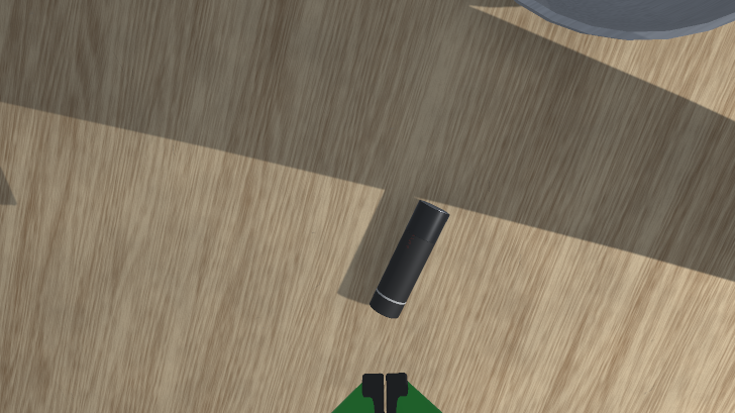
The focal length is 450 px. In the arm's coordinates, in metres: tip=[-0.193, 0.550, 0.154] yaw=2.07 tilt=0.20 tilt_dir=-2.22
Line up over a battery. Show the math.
Battery: pixel (409, 260)
Spot straight below the gripper: (400, 287)
Gap right in the picture ≈ 0.005 m
Gap up in the picture ≈ 0.015 m
Picture right, in the arm's axes = (cos(yaw), sin(yaw)) = (cos(2.07), sin(2.07)) = (-0.479, 0.878)
Picture up, in the arm's axes = (-sin(yaw), cos(yaw)) = (-0.878, -0.479)
Move = gap right · picture right + gap up · picture up = 0.005 · (-0.479, 0.878) + 0.015 · (-0.878, -0.479) = (-0.016, -0.003) m
Goal = tip + move = (-0.193, 0.550) + (-0.016, -0.003) = (-0.209, 0.547) m
Length of the move = √((-0.016)² + (-0.003)²) = 0.016 m
Lined up already (within 0.02 m)? 0.016 < 0.02, so yes
